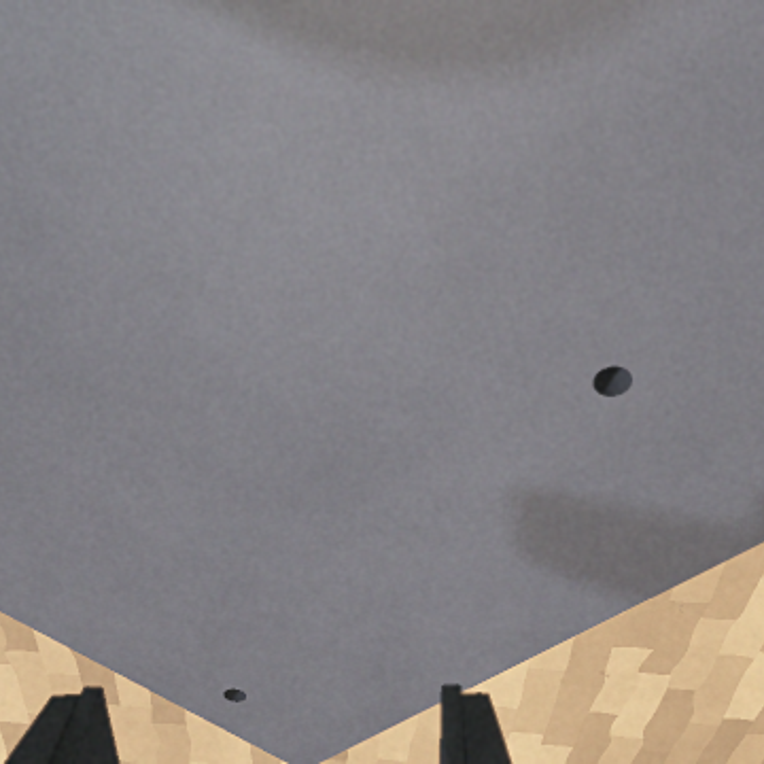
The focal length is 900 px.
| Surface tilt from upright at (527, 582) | 90° |
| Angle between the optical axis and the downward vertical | 39° |
